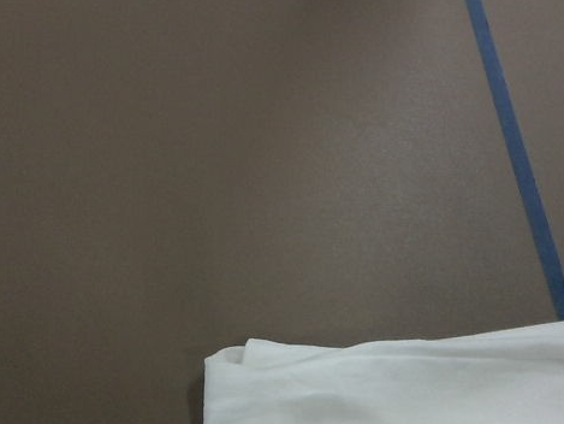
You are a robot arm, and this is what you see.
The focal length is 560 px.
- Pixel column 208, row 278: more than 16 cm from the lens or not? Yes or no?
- yes
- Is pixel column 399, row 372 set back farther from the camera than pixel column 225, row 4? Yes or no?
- no
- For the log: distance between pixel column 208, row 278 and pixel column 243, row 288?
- 1.6 cm
